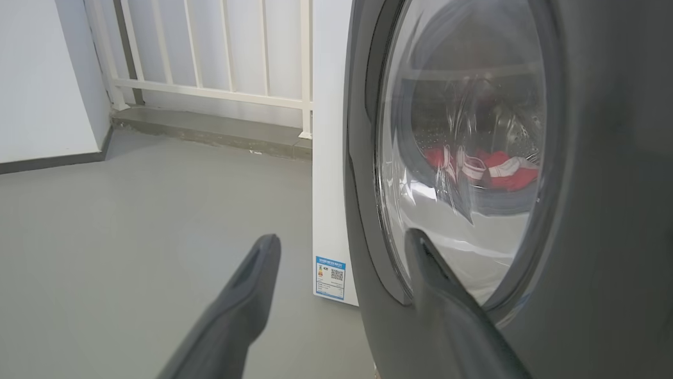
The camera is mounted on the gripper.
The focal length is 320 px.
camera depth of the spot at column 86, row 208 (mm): 1015
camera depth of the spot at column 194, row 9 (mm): 1235
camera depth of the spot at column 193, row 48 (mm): 1309
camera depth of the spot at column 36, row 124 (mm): 1199
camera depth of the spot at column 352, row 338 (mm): 627
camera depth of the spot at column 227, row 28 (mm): 1235
